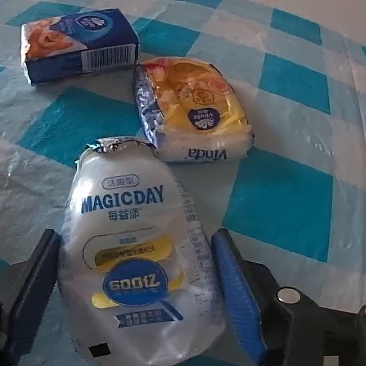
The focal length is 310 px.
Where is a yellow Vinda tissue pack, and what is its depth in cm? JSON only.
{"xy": [192, 117], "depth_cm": 16.0}
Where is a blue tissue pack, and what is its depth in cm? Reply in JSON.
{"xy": [79, 44], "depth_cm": 17.9}
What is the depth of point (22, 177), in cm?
14.5
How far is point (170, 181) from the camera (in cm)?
12.2
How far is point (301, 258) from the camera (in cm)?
12.3
